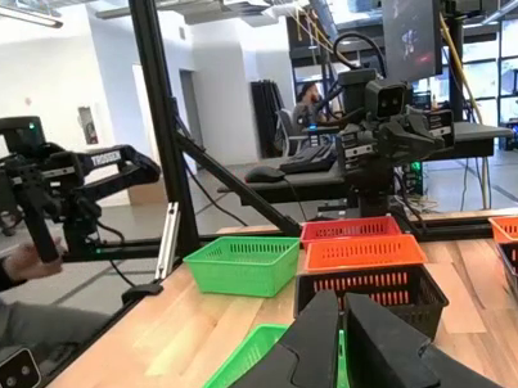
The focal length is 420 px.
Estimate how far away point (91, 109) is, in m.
4.425
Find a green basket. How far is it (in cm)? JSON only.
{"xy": [239, 265], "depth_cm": 57.2}
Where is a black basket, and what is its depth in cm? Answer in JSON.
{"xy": [400, 287], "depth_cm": 51.2}
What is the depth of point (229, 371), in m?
0.397
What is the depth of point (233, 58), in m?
4.618
